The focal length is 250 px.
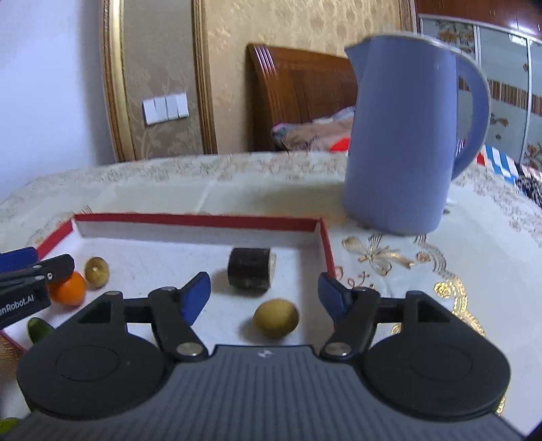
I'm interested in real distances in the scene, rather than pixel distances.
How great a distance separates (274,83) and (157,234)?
99.9cm

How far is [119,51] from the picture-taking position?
62.2cm

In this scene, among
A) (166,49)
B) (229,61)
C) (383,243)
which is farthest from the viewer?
(229,61)

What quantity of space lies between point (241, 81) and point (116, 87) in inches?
22.31

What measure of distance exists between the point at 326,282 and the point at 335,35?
173.7 cm

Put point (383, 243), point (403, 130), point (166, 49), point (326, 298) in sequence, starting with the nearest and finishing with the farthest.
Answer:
1. point (326, 298)
2. point (403, 130)
3. point (383, 243)
4. point (166, 49)

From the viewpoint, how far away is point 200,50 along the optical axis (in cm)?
81.0

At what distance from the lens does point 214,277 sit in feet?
0.728

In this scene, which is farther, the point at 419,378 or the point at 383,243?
the point at 383,243

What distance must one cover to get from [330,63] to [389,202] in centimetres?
135.5

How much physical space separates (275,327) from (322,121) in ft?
3.976

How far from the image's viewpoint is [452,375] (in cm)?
3.7

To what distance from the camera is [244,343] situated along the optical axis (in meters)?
0.164

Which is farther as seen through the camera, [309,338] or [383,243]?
[383,243]

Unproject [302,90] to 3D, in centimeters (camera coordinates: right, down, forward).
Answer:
(19.3, -62.3, 115.3)

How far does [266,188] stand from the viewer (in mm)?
387

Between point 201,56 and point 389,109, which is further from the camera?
point 201,56

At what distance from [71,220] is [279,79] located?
41.84 inches

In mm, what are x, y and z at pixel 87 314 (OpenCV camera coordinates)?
(-61, 34, 67)

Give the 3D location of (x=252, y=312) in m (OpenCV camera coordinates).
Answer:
(-0.009, 0.077, 0.188)

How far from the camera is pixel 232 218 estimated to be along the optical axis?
25.1 centimetres

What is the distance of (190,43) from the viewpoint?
782 mm

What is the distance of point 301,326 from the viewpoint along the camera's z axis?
17.4cm
